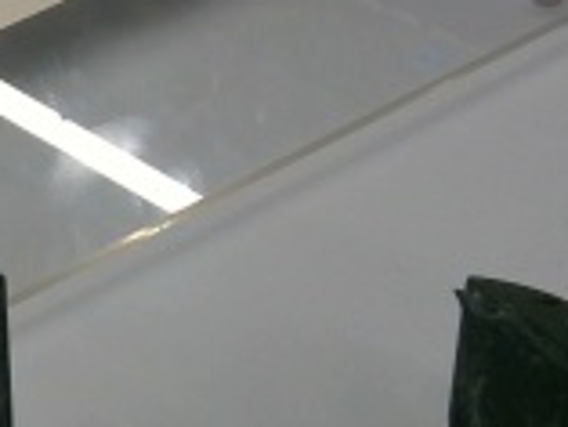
When you look at this photo, can you tell me which of the two, point 338,34 or point 5,262, is positioned farther away from the camera that took it?
Answer:
Point 338,34 is the farther one.
Determine whether point 142,95 or point 59,269 is closer to the camera.
Answer:
I'd say point 59,269.
Which one is closer up, point 349,399 or point 265,269?
Answer:
It's point 349,399.
